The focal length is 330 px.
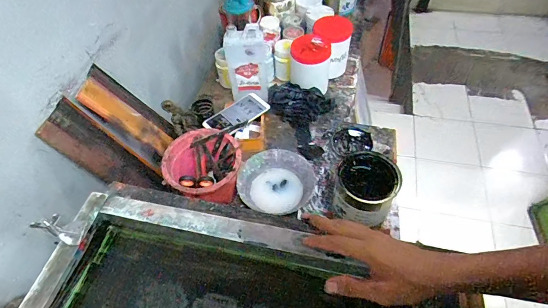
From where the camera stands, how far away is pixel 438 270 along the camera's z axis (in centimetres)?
38.5

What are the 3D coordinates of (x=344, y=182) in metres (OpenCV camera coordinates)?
(0.120, 0.048, 0.579)

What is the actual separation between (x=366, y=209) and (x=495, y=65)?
1.646 m

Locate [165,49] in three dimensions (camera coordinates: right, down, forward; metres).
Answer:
(-0.330, -0.318, 0.998)

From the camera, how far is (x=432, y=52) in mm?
2228

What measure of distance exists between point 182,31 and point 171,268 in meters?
0.839

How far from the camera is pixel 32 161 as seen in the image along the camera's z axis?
550 mm

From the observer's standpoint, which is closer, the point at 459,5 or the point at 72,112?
the point at 72,112

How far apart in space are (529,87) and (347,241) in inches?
73.90

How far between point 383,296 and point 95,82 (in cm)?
60.7

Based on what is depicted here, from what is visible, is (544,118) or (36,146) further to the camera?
(544,118)

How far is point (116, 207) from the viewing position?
19.74 inches

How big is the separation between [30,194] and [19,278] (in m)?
0.140

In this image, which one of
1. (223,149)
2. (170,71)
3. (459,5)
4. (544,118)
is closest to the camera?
(223,149)

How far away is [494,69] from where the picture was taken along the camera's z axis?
1.783 m

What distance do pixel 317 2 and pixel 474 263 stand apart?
0.849m

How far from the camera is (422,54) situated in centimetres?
224.1

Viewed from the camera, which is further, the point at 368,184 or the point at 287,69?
the point at 287,69

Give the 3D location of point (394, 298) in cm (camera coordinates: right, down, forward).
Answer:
(13.5, 16.2, 38.4)

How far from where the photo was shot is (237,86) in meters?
0.885

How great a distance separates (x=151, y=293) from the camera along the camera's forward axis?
1.549ft

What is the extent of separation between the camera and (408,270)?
385mm

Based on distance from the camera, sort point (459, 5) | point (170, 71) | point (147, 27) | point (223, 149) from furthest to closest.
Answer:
1. point (459, 5)
2. point (170, 71)
3. point (147, 27)
4. point (223, 149)
